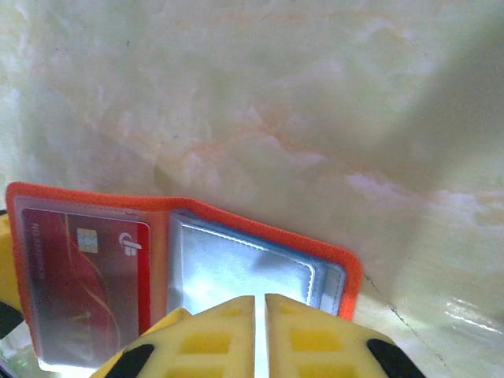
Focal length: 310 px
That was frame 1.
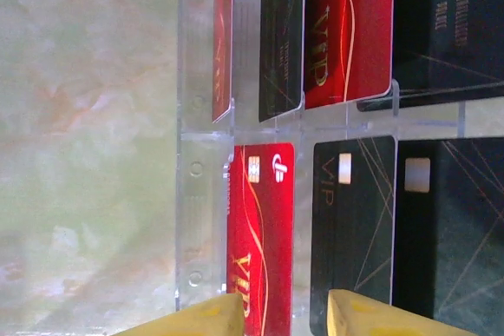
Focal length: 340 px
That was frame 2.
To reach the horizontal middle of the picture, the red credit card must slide left.
